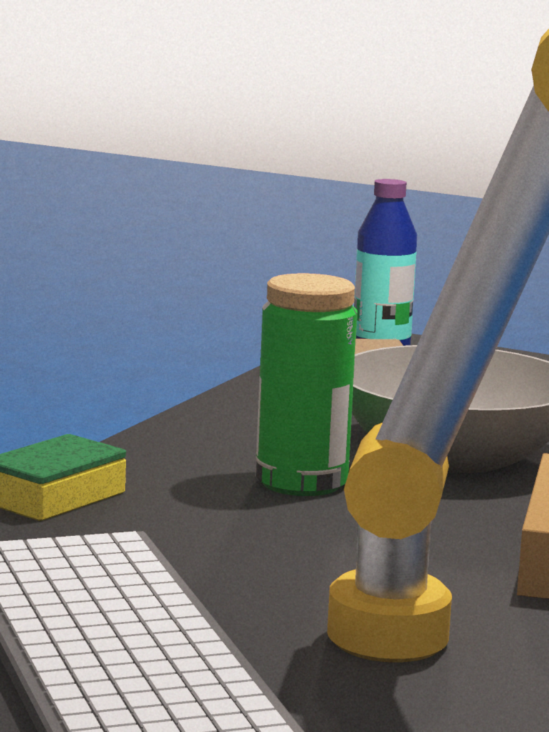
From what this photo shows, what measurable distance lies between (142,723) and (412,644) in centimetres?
19.7

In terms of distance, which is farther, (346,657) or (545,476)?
(545,476)

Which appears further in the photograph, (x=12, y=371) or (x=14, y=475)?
(x=12, y=371)

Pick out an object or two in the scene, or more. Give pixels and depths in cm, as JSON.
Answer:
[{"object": "sponge", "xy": [60, 476], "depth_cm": 137.4}, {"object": "bottle", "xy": [386, 266], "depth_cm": 183.2}]

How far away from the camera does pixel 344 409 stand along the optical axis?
4.716 ft

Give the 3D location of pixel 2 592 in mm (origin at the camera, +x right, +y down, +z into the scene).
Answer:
(-164, 137, 1193)

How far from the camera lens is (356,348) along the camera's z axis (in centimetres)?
178.3

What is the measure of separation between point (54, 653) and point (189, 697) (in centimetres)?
9.3

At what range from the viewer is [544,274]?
5317mm

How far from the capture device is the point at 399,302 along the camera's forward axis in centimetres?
184.4

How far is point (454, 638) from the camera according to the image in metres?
1.197

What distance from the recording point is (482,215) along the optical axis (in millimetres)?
1105

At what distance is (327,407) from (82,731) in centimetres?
46.3

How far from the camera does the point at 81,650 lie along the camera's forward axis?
1114mm

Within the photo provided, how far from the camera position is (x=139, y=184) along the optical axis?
6.432 m

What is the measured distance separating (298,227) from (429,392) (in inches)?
185.51

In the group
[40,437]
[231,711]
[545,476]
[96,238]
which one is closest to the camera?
[231,711]

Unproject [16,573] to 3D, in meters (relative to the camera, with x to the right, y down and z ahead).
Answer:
(-0.160, 0.129, 1.224)
